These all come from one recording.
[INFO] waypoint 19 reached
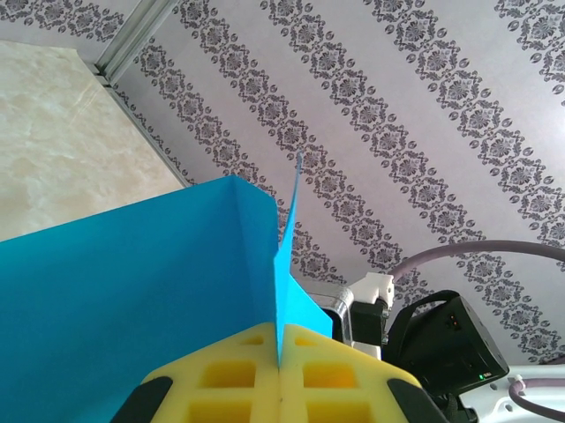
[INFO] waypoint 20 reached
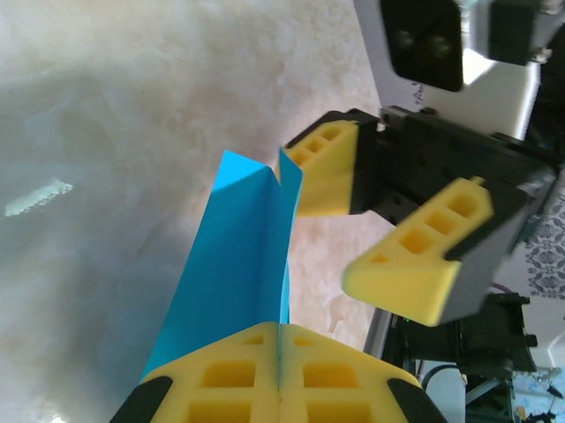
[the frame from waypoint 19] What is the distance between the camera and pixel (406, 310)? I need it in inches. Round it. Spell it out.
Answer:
Ten inches.
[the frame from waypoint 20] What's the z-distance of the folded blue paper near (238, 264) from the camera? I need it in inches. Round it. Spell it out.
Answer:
Five inches.
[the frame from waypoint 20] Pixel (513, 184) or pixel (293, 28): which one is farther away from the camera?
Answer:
Pixel (293, 28).
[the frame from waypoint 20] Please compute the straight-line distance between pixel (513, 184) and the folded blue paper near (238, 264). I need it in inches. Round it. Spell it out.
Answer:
Four inches.
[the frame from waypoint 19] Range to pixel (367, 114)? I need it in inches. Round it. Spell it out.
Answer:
Twenty-four inches.
